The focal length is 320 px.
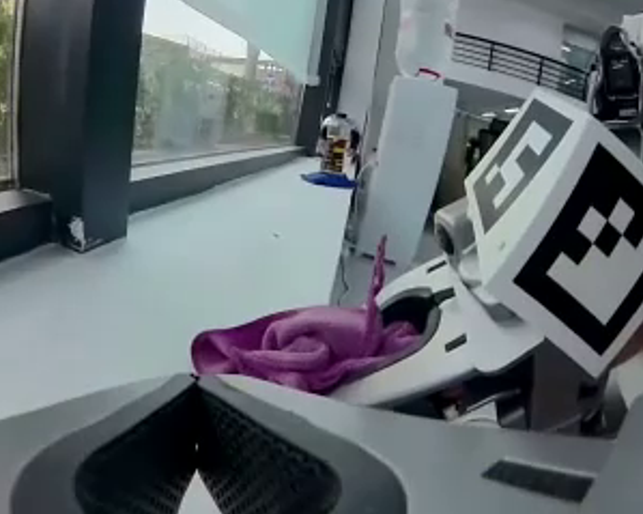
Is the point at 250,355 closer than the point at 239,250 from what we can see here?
Yes

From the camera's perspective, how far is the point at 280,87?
1.246m

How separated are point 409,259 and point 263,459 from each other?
1688mm

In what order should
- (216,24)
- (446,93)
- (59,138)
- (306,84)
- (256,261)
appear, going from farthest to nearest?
1. (306,84)
2. (446,93)
3. (216,24)
4. (256,261)
5. (59,138)

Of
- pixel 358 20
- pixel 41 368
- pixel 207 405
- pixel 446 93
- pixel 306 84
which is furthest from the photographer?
pixel 358 20

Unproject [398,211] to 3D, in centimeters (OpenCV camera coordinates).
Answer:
(37.1, -20.8, 162.3)

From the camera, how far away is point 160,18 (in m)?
0.428

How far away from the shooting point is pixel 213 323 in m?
0.260

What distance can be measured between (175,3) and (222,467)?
0.685m

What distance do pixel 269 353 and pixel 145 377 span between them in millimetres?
86

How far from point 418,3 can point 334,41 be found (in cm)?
55.5

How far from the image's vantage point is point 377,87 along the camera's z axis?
250.9 centimetres

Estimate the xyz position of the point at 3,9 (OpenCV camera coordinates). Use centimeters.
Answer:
(-30.7, -26.6, 16.8)

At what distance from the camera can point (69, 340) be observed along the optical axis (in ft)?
0.580

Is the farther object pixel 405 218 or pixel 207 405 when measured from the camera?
pixel 405 218

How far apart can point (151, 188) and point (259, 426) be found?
462mm

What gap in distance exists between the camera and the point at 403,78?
138.4cm

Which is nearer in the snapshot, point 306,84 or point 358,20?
point 306,84

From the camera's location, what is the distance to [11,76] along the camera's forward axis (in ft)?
0.673

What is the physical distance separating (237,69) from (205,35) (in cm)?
21.5

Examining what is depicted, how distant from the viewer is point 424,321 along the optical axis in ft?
0.655

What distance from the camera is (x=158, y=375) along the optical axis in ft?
0.624

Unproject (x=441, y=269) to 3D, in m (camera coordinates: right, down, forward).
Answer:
(0.071, 0.008, 0.202)
